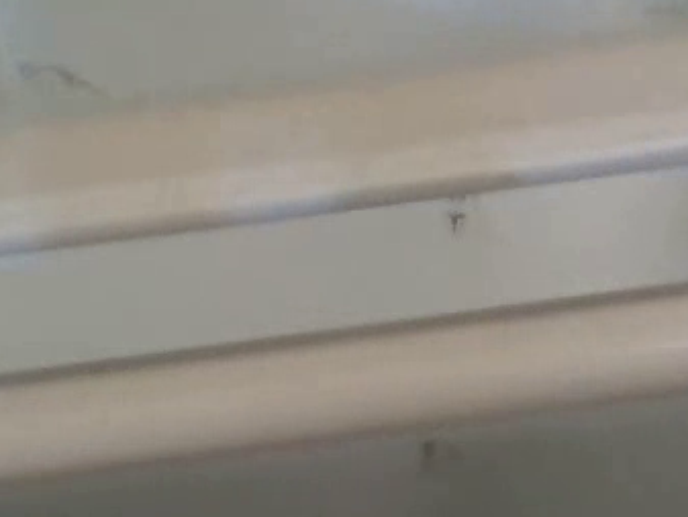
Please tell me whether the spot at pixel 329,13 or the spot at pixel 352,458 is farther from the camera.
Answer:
the spot at pixel 329,13
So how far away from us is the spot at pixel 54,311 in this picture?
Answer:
348 millimeters
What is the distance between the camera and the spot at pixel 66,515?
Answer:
327 millimeters
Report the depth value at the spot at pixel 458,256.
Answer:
350 millimeters
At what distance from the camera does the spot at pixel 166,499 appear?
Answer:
327 millimeters
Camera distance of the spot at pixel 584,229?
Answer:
351 millimeters
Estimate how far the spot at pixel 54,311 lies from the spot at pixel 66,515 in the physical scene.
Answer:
58 millimeters
